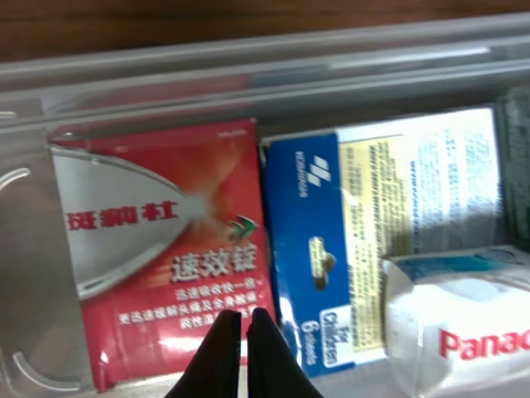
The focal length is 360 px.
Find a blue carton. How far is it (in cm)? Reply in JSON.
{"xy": [311, 232], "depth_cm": 13.1}
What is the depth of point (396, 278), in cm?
13.4
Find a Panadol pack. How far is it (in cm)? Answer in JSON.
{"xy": [499, 332], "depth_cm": 12.5}
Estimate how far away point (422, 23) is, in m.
0.164
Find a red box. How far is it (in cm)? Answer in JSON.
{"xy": [162, 243], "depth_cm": 11.7}
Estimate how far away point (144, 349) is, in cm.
12.1
